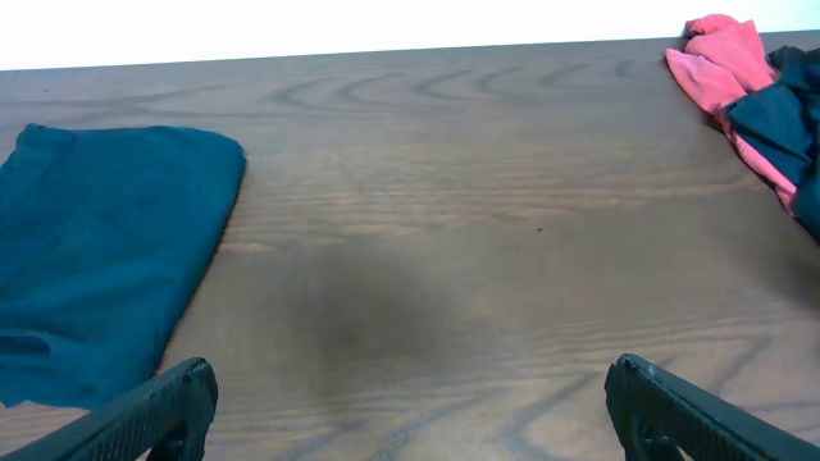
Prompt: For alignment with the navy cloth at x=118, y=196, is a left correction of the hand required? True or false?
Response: True

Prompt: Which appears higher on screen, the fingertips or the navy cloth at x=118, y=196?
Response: The navy cloth at x=118, y=196

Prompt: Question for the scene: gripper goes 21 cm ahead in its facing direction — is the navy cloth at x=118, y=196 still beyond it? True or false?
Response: True

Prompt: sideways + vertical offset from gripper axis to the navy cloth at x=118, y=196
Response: Left by 29.9 cm / down by 8.0 cm

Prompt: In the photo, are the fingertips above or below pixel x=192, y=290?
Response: Below

